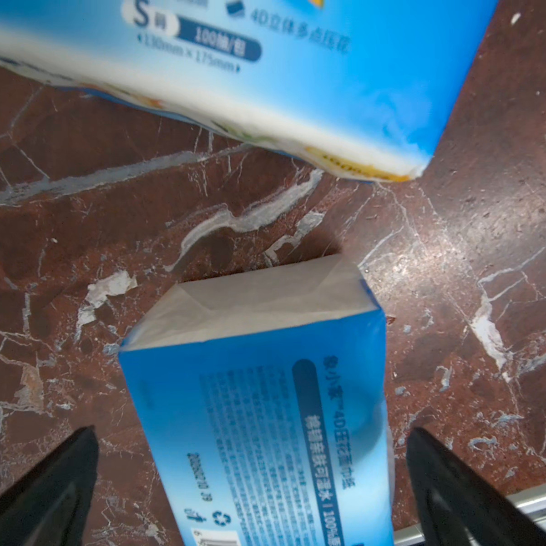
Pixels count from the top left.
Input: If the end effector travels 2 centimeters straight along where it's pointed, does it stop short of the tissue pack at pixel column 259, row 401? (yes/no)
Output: No.
